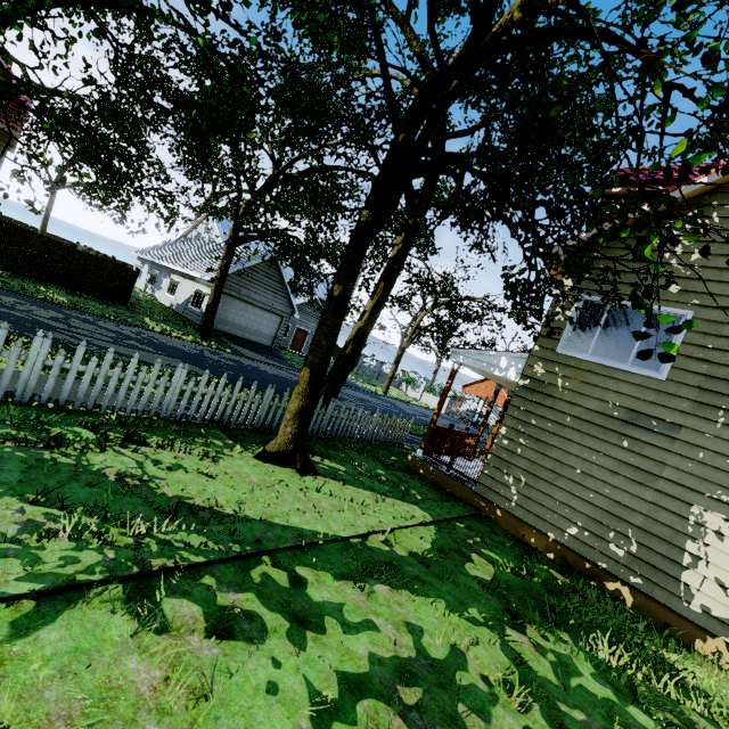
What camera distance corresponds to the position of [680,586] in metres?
6.15

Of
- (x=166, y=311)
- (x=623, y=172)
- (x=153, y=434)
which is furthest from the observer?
(x=166, y=311)

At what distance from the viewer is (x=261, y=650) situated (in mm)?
2855

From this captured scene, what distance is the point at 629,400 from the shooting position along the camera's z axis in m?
7.19

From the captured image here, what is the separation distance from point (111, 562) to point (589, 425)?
26.6ft

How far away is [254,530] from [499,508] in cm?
603

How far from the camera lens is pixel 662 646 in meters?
5.51

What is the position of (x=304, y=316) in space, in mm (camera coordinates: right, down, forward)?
(-5547, -4491, 33812)

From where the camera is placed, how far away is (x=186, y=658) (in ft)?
8.02

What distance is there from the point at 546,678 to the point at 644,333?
12.8 feet

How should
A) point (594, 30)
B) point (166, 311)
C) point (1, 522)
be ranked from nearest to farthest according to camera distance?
point (594, 30) → point (1, 522) → point (166, 311)

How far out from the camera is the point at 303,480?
6.36 metres

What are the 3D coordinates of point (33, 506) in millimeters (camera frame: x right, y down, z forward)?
(-3051, 1308, 3361)

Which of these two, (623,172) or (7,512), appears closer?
(7,512)

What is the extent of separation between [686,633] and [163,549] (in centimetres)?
809

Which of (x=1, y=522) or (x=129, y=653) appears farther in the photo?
(x=1, y=522)

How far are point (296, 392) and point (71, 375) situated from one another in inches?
137

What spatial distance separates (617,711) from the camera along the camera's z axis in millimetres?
3771

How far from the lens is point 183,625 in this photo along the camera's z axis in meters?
2.76

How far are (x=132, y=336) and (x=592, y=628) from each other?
15511 millimetres

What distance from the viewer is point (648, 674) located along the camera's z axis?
4.59 meters

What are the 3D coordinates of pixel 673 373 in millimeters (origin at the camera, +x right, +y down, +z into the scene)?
(5813, 161, 6852)

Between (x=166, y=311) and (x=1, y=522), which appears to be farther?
(x=166, y=311)
